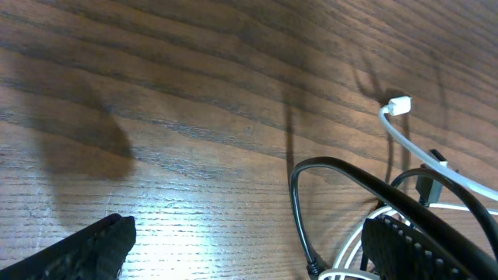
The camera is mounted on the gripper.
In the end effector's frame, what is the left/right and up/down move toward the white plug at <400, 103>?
right by 93 mm; up by 24 mm
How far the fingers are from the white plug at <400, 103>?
124 mm
